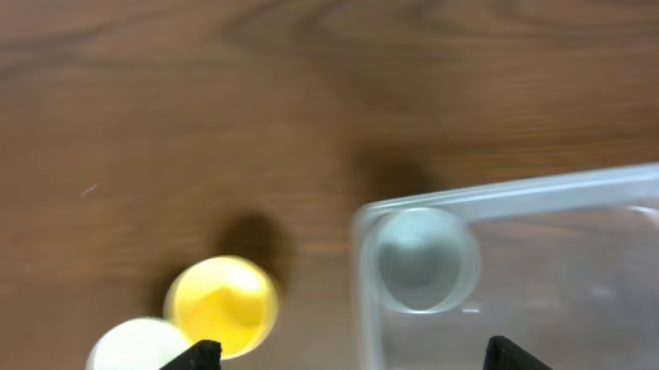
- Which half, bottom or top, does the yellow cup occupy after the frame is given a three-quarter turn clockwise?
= bottom
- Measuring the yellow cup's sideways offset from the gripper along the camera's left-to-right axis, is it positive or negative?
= negative
